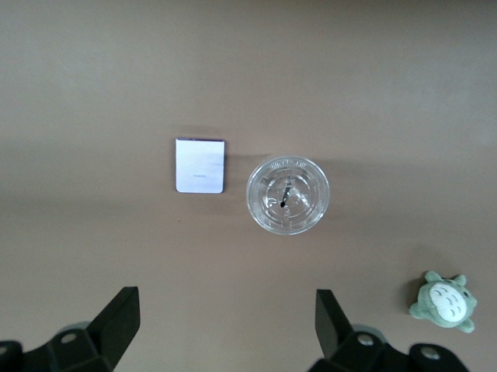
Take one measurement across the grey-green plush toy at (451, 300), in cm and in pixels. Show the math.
Physical size ≈ 10.8 cm
Edge pixels: (417, 293), (476, 306)
Size in the image = √((476 − 417)² + (306 − 293)²) = 60 px
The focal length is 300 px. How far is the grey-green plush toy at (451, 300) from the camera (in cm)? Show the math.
Distance = focal length × physical size / size in the image = 300 × 10.8 / 60 = 54.0 cm
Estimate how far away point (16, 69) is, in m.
0.442
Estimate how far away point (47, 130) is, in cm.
46.5
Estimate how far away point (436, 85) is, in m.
0.472
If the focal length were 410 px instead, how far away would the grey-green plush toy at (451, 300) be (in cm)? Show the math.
Distance = focal length × physical size / size in the image = 410 × 10.8 / 60 = 73.8 cm
